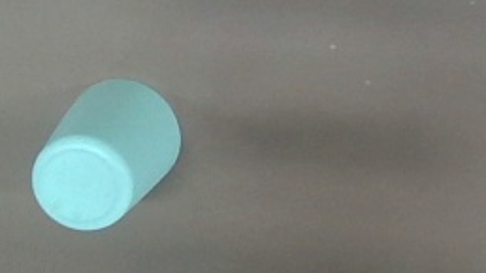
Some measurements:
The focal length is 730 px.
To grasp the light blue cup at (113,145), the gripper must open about 2.6 inches.
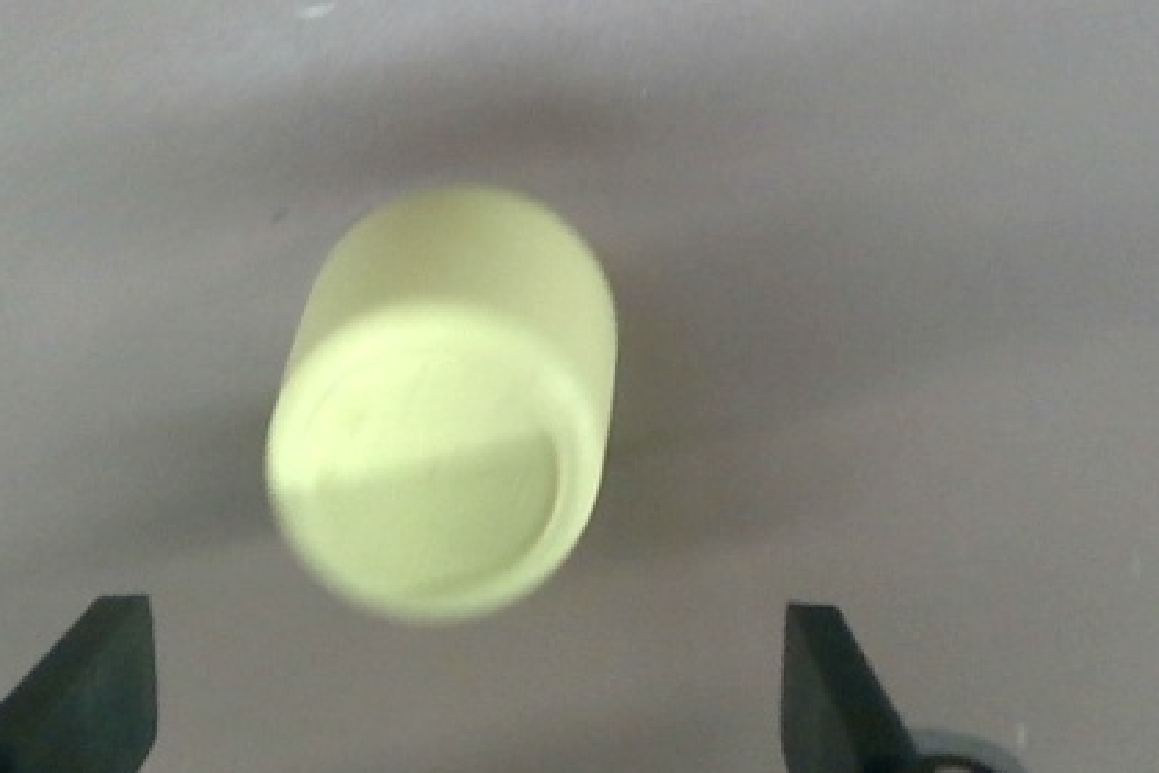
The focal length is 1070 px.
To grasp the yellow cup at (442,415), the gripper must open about 2.2 inches.
